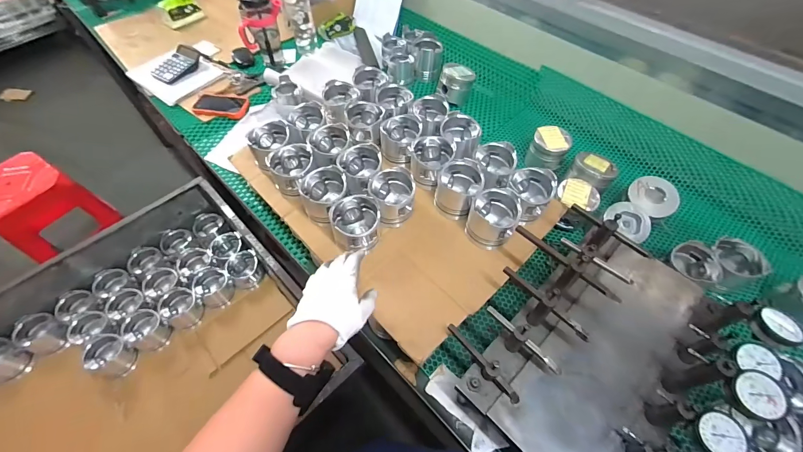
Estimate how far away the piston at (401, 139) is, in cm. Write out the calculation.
Opposite edges: (401, 114), (401, 164)
Physical size ≈ 11.3 cm
Apparent size = 164 - 114 = 50 px
Focal length ≈ 340 px
Depth = focal length * physical size / apparent size = 340 * 11.3 / 50 = 76.8 cm
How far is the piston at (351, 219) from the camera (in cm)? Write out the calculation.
Opposite edges: (355, 194), (355, 251)
Physical size ≈ 10.8 cm
Apparent size = 251 - 194 = 57 px
Depth = focal length * physical size / apparent size = 340 * 10.8 / 57 = 64.4 cm
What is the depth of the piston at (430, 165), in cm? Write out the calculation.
Opposite edges: (431, 135), (431, 190)
Physical size ≈ 11.9 cm
Apparent size = 190 - 135 = 55 px
Depth = focal length * physical size / apparent size = 340 * 11.9 / 55 = 73.6 cm
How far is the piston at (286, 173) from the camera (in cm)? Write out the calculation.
Opposite edges: (291, 144), (291, 196)
Physical size ≈ 11.3 cm
Apparent size = 196 - 144 = 52 px
Depth = focal length * physical size / apparent size = 340 * 11.3 / 52 = 73.9 cm
